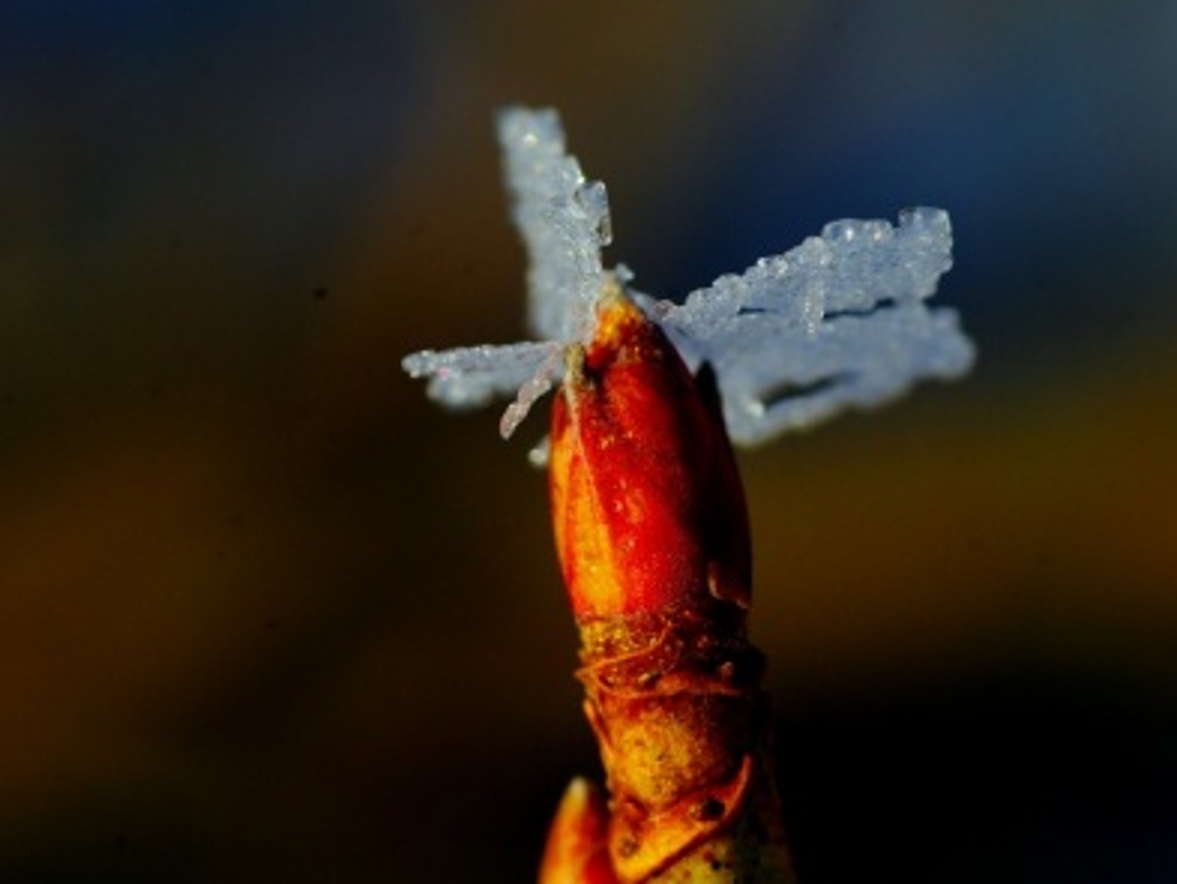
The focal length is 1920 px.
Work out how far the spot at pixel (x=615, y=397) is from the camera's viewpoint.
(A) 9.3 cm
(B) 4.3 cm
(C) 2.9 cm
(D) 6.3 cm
(B) 4.3 cm
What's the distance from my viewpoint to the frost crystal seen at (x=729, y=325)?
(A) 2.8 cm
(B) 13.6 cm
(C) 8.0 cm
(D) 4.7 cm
(D) 4.7 cm
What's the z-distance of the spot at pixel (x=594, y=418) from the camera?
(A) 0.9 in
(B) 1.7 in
(B) 1.7 in
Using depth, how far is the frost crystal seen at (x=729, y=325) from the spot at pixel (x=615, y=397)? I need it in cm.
0.5 cm
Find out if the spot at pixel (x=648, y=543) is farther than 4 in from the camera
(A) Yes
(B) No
(B) No
